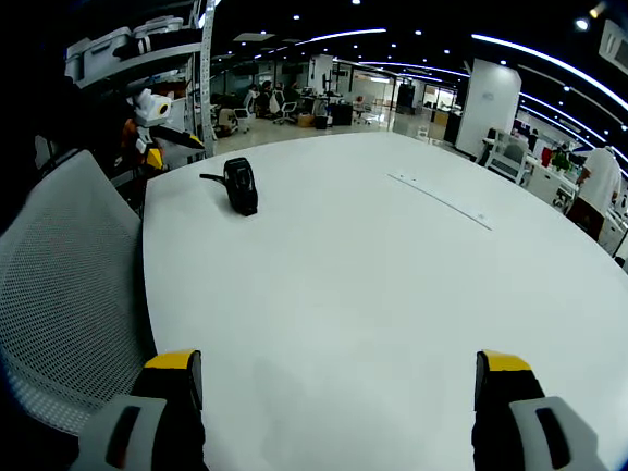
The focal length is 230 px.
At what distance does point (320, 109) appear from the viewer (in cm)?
455.3

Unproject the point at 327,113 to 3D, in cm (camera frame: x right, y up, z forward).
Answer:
(24.3, 264.7, 451.2)

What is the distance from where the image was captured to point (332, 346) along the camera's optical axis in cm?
21.2

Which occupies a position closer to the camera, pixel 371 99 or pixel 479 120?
pixel 479 120

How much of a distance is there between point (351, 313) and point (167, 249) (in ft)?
0.99

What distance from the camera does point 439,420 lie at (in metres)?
0.14

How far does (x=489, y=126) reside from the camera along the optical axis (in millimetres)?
3536

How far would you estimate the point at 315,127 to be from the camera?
4.50 meters

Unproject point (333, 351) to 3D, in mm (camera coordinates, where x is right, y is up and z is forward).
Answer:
(18, -115, 208)

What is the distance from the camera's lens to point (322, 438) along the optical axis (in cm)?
13.6

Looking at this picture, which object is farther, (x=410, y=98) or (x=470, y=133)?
(x=410, y=98)

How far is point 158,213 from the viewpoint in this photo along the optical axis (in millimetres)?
414

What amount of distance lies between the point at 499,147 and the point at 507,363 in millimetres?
3110

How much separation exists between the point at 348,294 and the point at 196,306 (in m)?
0.19

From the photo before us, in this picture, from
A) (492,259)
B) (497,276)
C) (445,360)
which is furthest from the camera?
(492,259)

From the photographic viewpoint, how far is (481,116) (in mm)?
3606

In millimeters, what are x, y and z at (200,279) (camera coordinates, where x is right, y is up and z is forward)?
(-152, -56, 279)

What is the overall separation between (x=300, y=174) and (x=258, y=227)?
0.24 metres

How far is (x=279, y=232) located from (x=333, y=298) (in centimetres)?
15.0

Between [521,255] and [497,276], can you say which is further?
[521,255]

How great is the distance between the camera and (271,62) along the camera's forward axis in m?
5.35

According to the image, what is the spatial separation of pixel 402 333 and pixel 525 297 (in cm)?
24.9

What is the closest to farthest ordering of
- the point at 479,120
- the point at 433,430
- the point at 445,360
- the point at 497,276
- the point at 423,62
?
the point at 433,430 → the point at 445,360 → the point at 497,276 → the point at 479,120 → the point at 423,62
